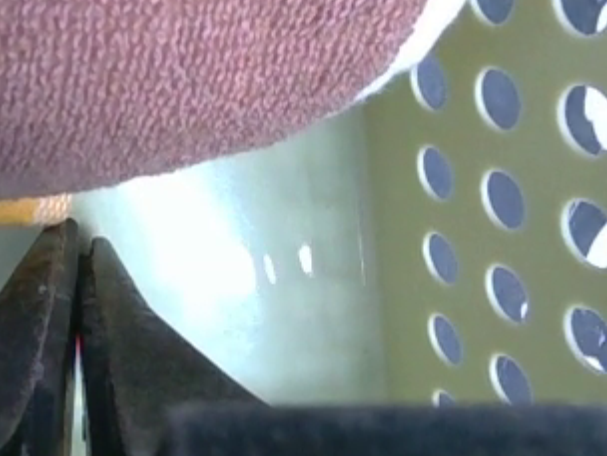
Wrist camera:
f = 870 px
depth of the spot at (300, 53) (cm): 10.0
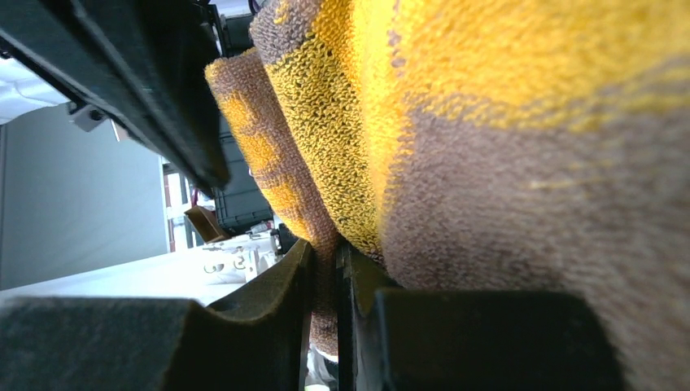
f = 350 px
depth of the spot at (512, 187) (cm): 6.1
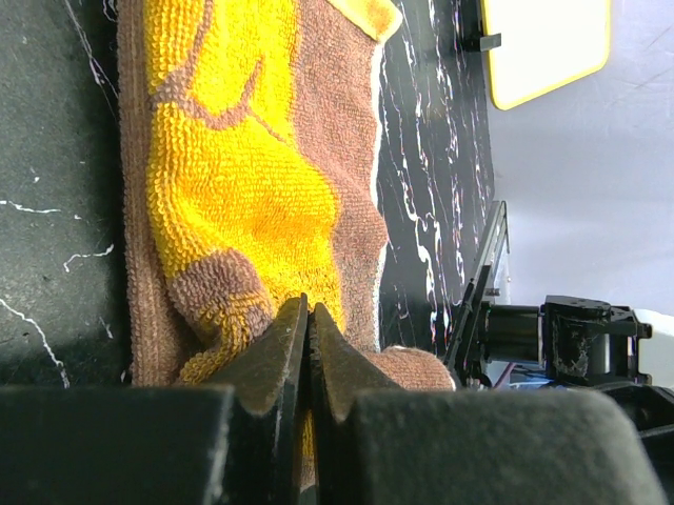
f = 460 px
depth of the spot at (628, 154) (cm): 63.2
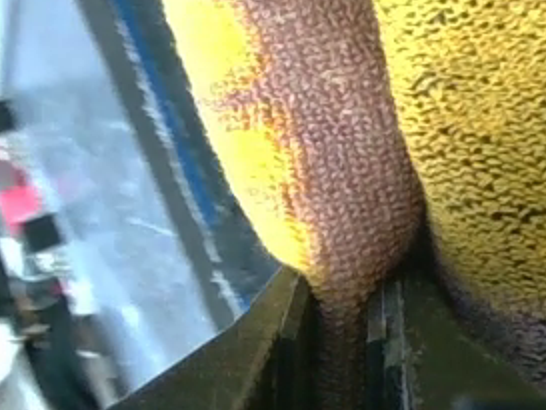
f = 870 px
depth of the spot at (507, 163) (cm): 10.7
